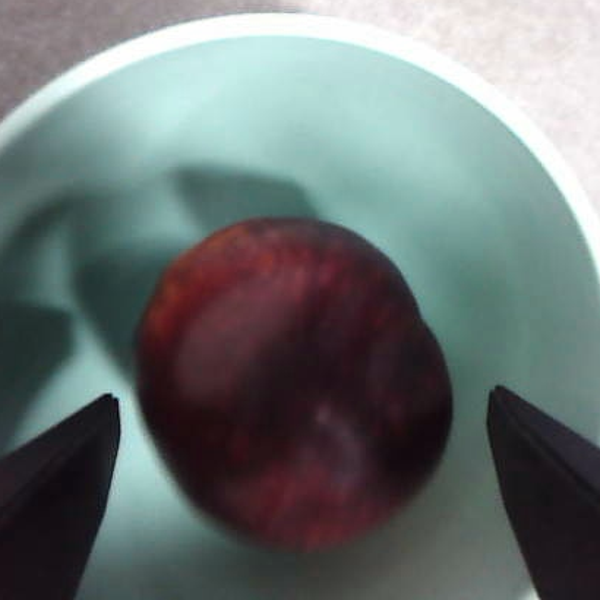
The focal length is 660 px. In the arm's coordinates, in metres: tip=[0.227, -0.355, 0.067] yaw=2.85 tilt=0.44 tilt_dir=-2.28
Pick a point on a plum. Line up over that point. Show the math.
Plum: pixel (291, 395)
Spot straight below the gripper: (312, 409)
Error right in the picture: about -0.007 m
Error up in the picture: about 0.006 m
Picture right, in the arm's axes = (cos(yaw), sin(yaw)) = (cos(2.85), sin(2.85)) = (-0.958, 0.287)
Picture up, in the arm's axes = (-sin(yaw), cos(yaw)) = (-0.287, -0.958)
Move = error right * picture right + error up * picture up = -0.007 * (-0.958, 0.287) + 0.006 * (-0.287, -0.958) = (0.005, -0.008) m
Target = tip + move = (0.227, -0.355) + (0.005, -0.008) = (0.232, -0.363) m
Length of the move = sqrt(0.005^2 + (-0.008)^2) = 0.009 m
Lined up already (within 0.02 m)? 0.009 < 0.02, so yes
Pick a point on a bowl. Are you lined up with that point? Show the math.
Bowl: pixel (268, 30)
Spot straight below the gripper: (312, 409)
Error right in the picture: about -0.010 m
Error up in the picture: about 0.064 m
Picture right, in the arm's axes = (cos(yaw), sin(yaw)) = (cos(2.85), sin(2.85)) = (-0.958, 0.287)
Picture up, in the arm's axes = (-sin(yaw), cos(yaw)) = (-0.287, -0.958)
Move = error right * picture right + error up * picture up = -0.010 * (-0.958, 0.287) + 0.064 * (-0.287, -0.958) = (-0.009, -0.064) m
Target = tip + move = (0.227, -0.355) + (-0.009, -0.064) = (0.218, -0.419) m
Length of the move = sqrt((-0.009)^2 + (-0.064)^2) = 0.065 m
Lined up (within 0.02 m)? 0.065 >= 0.02, so no
